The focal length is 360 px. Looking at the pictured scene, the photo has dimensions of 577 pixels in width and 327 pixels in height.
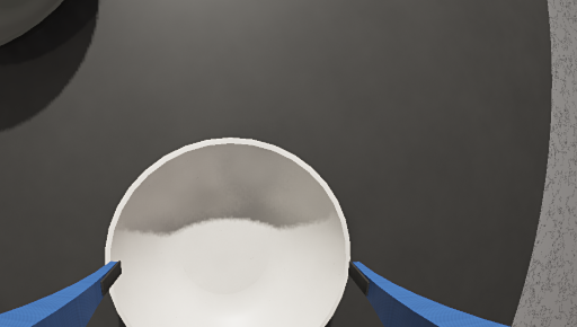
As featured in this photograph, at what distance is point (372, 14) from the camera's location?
0.27 m

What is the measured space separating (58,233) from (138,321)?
0.08 metres

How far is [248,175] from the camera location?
225 mm

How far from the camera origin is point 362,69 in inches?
10.37

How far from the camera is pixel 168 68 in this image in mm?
226

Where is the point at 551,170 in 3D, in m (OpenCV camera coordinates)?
(1.400, 0.002, 1.584)

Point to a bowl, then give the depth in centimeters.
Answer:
(228,256), 23.3 centimeters

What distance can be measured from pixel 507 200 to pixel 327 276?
21.0cm

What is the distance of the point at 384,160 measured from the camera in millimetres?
269

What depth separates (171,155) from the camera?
7.39 inches

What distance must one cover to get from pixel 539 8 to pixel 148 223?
45.6cm

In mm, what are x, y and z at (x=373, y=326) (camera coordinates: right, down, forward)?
(72, 130, 269)

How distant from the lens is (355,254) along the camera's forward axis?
0.863 ft

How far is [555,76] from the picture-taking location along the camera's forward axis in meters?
1.60
